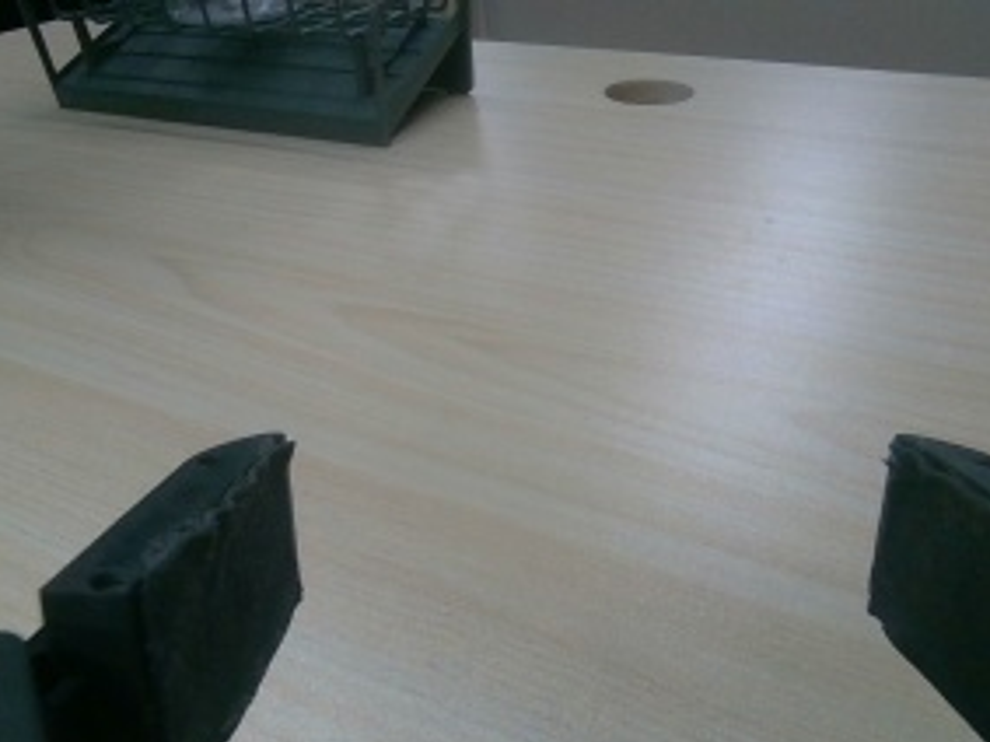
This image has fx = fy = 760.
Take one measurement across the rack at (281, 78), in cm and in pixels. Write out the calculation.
Real size ≈ 25.0 cm
Edges: (47, 73), (470, 73)
Size in the image = 470 - 47 = 423 px
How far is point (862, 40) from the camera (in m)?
1.43
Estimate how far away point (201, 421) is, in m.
0.21
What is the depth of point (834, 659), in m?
0.15
